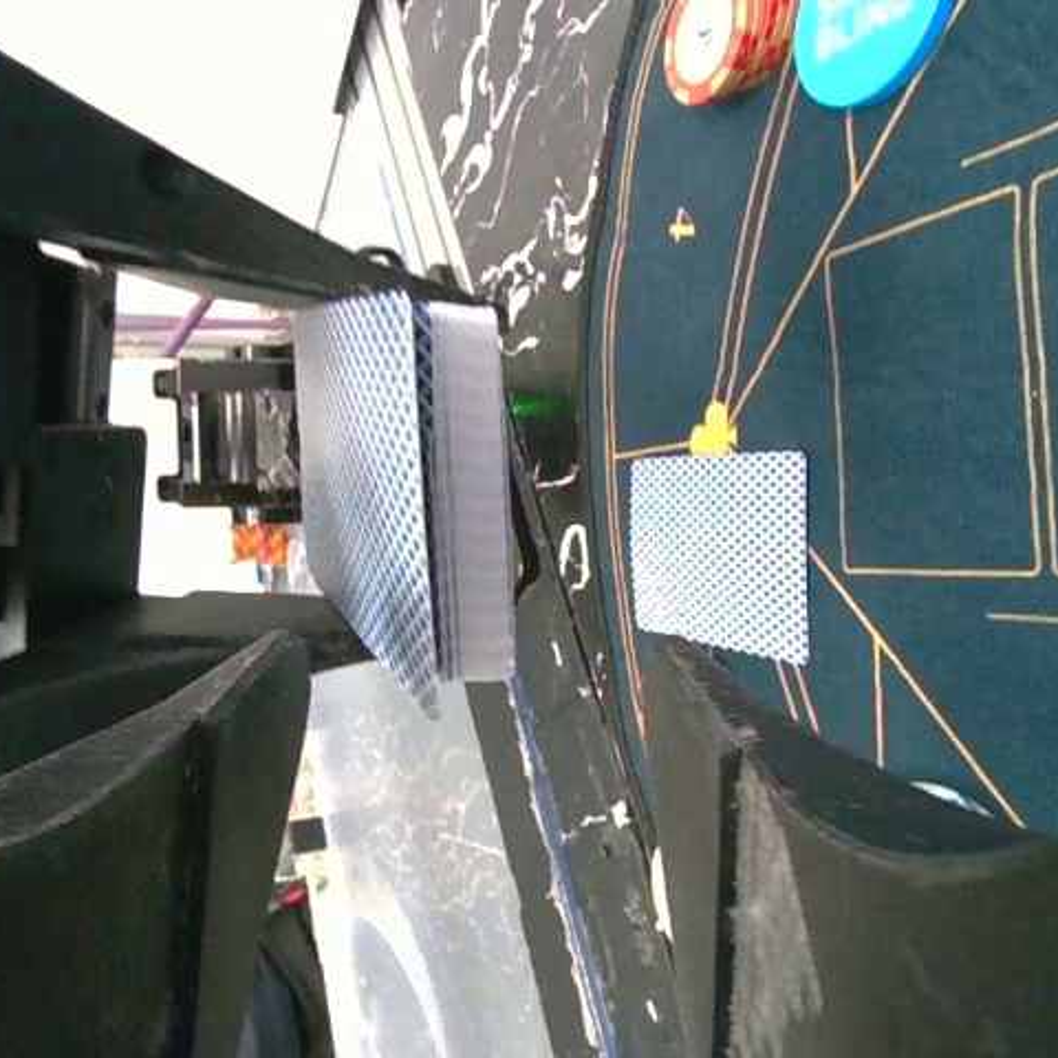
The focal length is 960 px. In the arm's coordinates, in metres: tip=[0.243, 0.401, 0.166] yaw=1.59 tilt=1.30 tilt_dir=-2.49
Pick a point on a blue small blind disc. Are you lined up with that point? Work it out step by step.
Blue small blind disc: pixel (878, 49)
Where the gripper would land, going straight down: (1049, 619)
Error right in the picture ≈ -0.035 m
Error up in the picture ≈ 0.143 m
Picture right, in the arm's axes = (cos(yaw), sin(yaw)) = (cos(1.59), sin(1.59)) = (-0.019, 1.000)
Picture up, in the arm's axes = (-sin(yaw), cos(yaw)) = (-1.000, -0.019)
Move = error right × picture right + error up × picture up = -0.035 × (-0.019, 1.000) + 0.143 × (-1.000, -0.019) = (-0.142, -0.038) m
New position = tip + move = (0.243, 0.401) + (-0.142, -0.038) = (0.101, 0.363) m
Distance to move = √((-0.142)² + (-0.038)²) = 0.147 m
Lined up (within 0.02 m)? 0.147 ≥ 0.02, so no
